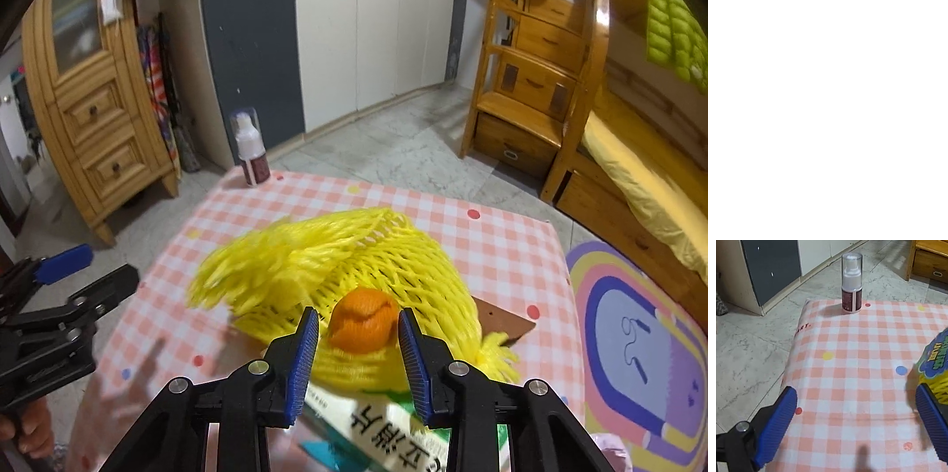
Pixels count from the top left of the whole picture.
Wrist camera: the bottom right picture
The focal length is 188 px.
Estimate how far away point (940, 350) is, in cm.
20.0
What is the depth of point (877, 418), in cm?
19.0
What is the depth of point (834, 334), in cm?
27.8
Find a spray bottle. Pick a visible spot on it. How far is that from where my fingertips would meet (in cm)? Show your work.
Where the fingertips would meet: pixel (855, 390), depth ≈ 13.1 cm
Spray bottle: pixel (852, 282), depth ≈ 27.5 cm
Ahead = object depth - fingertip depth = 27.5 - 13.1 = 14.4 cm
Right of the fingertips ≈ -0.5 cm
Down from the fingertips ≈ -12.5 cm
Distance = √(ahead² + right² + down²) = √(14.4² + (-0.5)² + (-12.5)²) = 19.1 cm
